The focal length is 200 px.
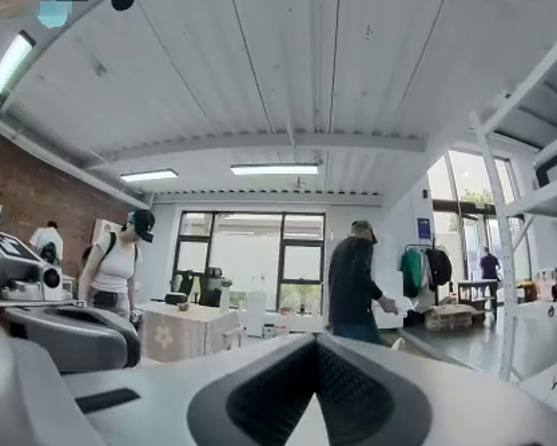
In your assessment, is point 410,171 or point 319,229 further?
point 319,229

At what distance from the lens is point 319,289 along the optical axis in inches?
139.99

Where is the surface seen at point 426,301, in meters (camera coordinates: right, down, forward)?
(2.245, 1.224, 2.448)

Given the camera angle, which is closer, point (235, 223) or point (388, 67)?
point (388, 67)

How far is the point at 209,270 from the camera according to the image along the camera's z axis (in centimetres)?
372.2

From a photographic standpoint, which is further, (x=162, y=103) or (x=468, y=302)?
(x=468, y=302)

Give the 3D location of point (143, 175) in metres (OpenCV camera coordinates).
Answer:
(-1.988, -0.688, 2.775)

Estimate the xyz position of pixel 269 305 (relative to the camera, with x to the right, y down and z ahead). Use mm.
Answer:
(-207, 1527, 3642)

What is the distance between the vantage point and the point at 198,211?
14.642 feet

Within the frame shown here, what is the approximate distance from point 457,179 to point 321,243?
3.21 meters

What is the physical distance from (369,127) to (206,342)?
96.07 inches

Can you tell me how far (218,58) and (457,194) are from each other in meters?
4.44

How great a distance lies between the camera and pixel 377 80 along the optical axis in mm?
1366

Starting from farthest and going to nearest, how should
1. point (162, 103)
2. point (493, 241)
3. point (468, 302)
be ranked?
point (493, 241) > point (468, 302) > point (162, 103)

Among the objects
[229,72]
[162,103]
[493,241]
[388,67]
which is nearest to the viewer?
[388,67]

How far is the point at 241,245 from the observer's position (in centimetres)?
407.0

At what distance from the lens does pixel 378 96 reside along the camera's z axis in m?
1.52

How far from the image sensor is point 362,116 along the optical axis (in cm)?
179.6

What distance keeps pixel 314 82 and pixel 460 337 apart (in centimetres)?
330.7

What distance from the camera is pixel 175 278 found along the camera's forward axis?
4135 mm

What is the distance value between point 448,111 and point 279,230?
3.28 meters

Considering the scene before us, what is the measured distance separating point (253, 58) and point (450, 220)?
4043 millimetres

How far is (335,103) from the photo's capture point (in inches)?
67.13
